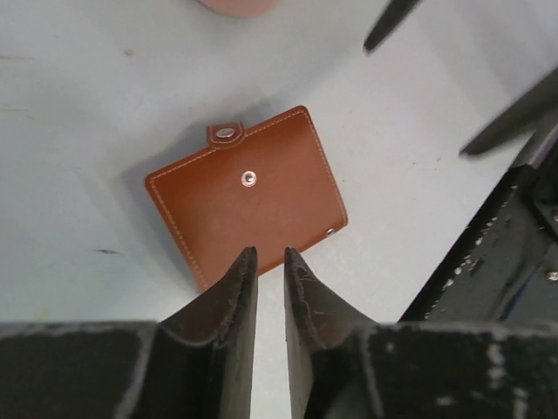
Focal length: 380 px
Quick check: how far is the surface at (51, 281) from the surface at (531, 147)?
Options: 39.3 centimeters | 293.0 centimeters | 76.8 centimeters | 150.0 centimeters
39.3 centimeters

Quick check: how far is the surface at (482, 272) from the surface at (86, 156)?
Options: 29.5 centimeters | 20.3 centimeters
29.5 centimeters

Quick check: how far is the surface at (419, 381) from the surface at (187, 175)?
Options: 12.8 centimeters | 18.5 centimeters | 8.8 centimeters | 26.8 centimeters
18.5 centimeters

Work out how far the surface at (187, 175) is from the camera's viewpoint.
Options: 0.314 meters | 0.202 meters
0.202 meters

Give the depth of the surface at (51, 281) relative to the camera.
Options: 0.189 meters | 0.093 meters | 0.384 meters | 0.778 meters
0.189 meters

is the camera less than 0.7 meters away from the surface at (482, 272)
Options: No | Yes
Yes

